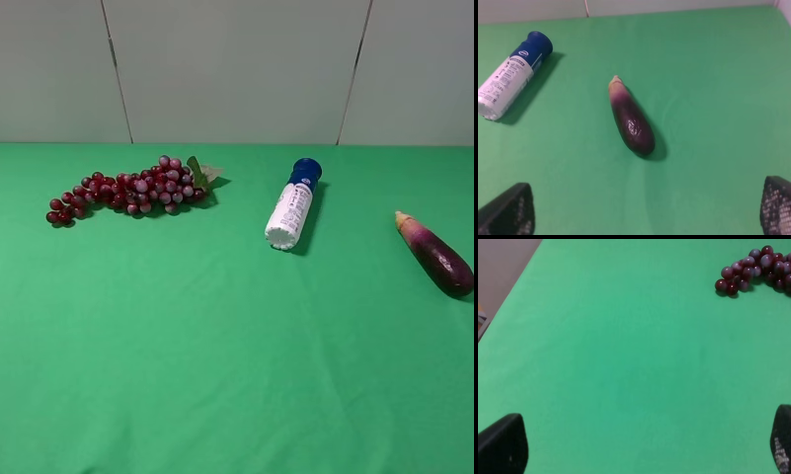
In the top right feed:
am I lined up on the eggplant at <631, 117> to within 2in
Answer: no
Is the bottle at <512, 74> right of the gripper or left of it?
Answer: left
In the direction the gripper is pointing, how far off is the eggplant at <631, 117> (inches)?
Answer: 10.8
how far ahead of the gripper tips is the bottle at <512, 74> along its axis
I need it in inches.
Answer: 13.9
